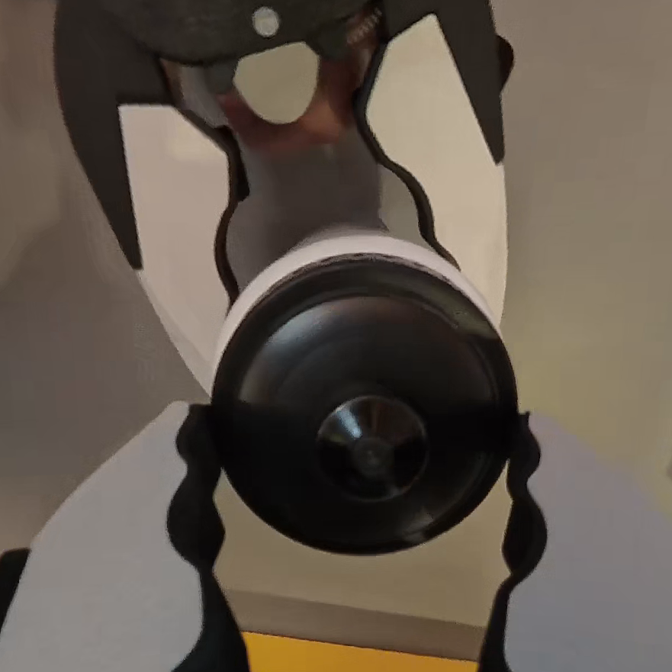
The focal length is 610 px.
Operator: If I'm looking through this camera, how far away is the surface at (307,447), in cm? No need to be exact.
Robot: roughly 12cm
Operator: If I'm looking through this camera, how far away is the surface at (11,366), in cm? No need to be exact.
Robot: roughly 33cm
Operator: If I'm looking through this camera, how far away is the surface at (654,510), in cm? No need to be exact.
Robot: roughly 9cm
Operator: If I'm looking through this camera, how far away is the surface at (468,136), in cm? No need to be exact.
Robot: roughly 18cm
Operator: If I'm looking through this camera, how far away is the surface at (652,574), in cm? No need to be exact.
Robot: roughly 8cm
